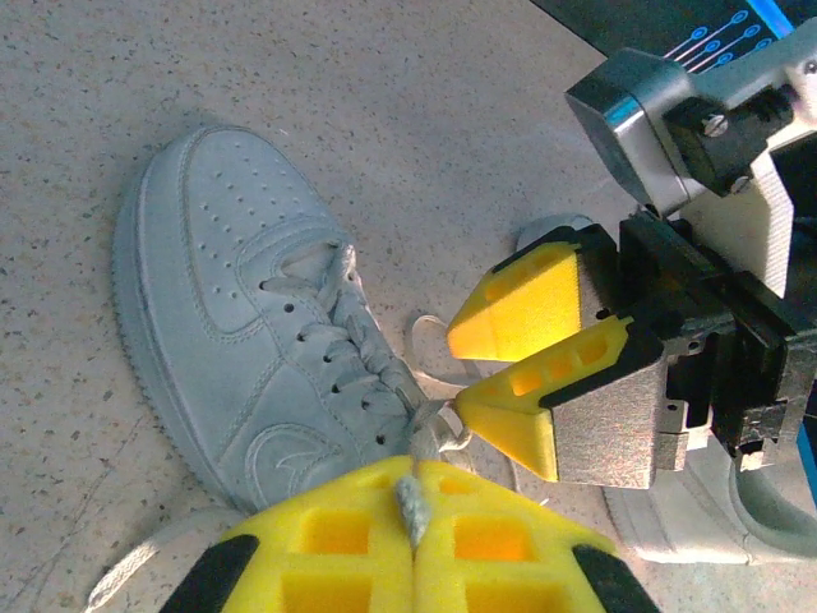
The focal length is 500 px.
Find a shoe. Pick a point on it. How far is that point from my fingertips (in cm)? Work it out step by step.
Where the fingertips would meet: at (415, 488), depth ≈ 9.3 cm
Shoe: at (276, 386), depth ≈ 19.1 cm
Ahead = object depth − fingertip depth = 19.1 − 9.3 = 9.8 cm
Right of the fingertips ≈ -5.2 cm
Down from the fingertips ≈ -0.3 cm
Total distance = √(ahead² + right² + down²) = √(9.8² + (-5.2)² + (-0.3)²) = 11.1 cm
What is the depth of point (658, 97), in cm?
12.7
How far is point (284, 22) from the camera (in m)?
0.33
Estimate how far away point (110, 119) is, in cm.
24.1
